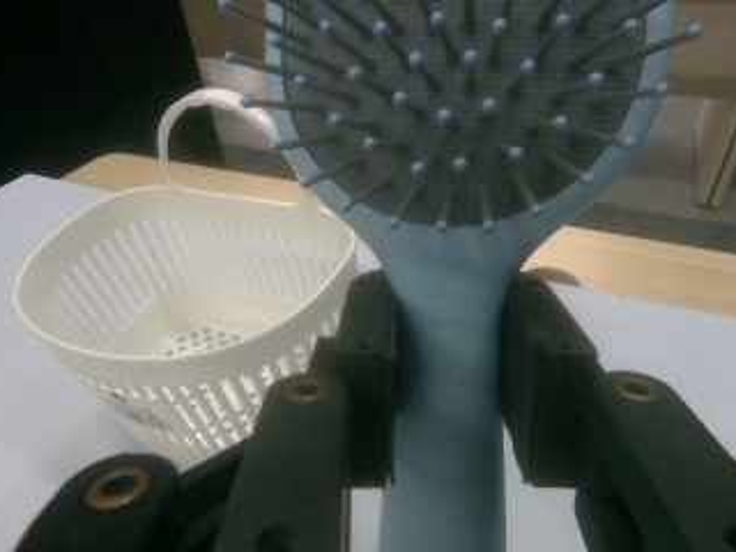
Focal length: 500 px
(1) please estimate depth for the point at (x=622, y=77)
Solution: 74 millimeters
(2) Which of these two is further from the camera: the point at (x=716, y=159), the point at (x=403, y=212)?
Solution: The point at (x=716, y=159)
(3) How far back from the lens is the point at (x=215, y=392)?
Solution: 207 millimeters
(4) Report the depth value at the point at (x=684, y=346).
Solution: 290 millimeters
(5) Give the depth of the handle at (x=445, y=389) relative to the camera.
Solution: 89 millimeters
